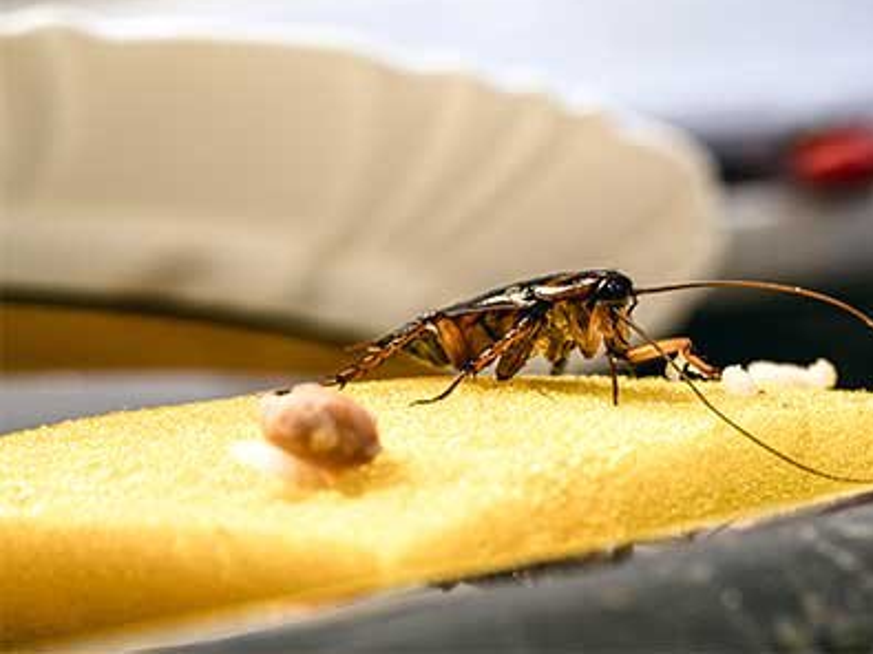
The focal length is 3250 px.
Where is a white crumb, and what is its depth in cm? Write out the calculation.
Location: (779, 376)
Edge pixels: (723, 378), (836, 374)
Apparent size = sqrt((836 - 723)^2 + (378 - 374)^2) = 113 px
True size ≈ 1.3 cm
Distance from the camera = focal length * true size / apparent size = 3250 * 1.3 / 113 = 37.4 cm
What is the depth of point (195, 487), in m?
0.336
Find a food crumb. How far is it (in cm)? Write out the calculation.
Location: (310, 436)
Edge pixels: (233, 445), (376, 429)
Apparent size = sqrt((376 - 233)^2 + (445 - 429)^2) = 144 px
True size ≈ 1.5 cm
Distance from the camera = focal length * true size / apparent size = 3250 * 1.5 / 144 = 33.9 cm
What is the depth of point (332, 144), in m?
0.560
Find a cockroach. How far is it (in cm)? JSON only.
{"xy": [582, 330], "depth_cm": 37.9}
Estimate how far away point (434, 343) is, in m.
0.386
